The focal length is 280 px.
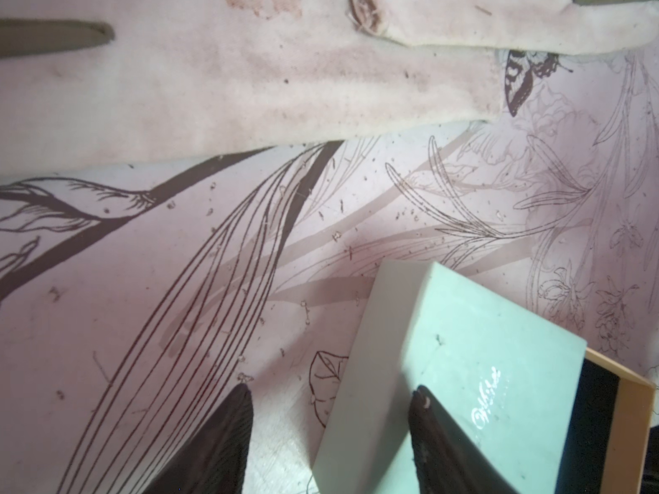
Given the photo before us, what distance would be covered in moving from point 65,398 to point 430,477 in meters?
0.12

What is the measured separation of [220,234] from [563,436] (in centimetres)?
16.3

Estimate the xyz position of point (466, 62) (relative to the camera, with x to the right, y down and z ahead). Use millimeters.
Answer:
(69, -87, 139)

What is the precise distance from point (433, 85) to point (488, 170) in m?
0.06

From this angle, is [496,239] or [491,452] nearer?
[491,452]

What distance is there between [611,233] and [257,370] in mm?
242

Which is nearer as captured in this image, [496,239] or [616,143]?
[496,239]

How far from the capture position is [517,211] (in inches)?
6.38

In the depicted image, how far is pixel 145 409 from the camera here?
100 mm

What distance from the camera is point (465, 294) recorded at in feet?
0.34

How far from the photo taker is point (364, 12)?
0.12 metres

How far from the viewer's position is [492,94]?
0.464 feet

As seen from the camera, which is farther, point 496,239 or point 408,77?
point 496,239

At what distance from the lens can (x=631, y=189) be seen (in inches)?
7.88

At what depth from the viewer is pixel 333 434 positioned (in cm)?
11.5

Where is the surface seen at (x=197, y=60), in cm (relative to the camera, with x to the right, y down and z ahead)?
(-4.6, -6.1, 9.8)

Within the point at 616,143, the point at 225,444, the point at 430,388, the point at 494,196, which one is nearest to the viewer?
the point at 225,444

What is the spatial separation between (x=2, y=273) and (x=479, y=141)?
0.20m

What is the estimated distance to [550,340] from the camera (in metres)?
0.12

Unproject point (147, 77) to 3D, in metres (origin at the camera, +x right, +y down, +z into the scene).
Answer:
(-0.061, -0.053, 0.093)

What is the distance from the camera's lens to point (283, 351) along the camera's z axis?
116 mm

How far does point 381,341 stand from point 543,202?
0.458 ft

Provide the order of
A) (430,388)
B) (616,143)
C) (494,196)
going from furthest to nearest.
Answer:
1. (616,143)
2. (494,196)
3. (430,388)
